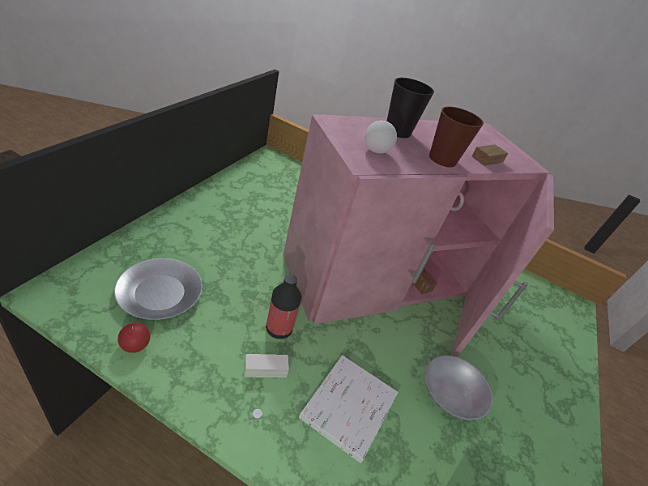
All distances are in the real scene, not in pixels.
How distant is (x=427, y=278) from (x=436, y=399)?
363 millimetres

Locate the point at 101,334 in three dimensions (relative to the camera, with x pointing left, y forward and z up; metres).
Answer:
(0.498, 0.913, -0.204)

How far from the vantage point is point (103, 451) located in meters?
1.362

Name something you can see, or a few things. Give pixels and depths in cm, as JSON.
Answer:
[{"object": "cup", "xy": [454, 135], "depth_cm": 83.1}, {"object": "bowl", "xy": [458, 388], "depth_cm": 100.5}, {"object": "block", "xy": [266, 365], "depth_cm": 90.4}]

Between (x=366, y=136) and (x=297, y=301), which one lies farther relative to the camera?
(x=297, y=301)

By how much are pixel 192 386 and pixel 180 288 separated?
0.276 meters

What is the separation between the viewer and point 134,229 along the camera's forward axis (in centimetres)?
117.5

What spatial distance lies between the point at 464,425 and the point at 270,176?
103.5cm

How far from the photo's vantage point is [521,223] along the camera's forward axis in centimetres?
100.3

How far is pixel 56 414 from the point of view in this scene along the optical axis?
130.5cm

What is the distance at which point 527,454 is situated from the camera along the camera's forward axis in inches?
36.14

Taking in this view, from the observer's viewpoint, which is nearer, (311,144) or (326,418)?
(326,418)

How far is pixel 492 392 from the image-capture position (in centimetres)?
102.3

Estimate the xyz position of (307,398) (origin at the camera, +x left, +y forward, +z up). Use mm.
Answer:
(37, 905, -344)

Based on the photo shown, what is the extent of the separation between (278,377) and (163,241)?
1.729ft

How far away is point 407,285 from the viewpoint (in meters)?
1.084

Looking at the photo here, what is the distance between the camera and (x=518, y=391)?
1.042 meters

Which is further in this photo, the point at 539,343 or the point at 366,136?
the point at 539,343
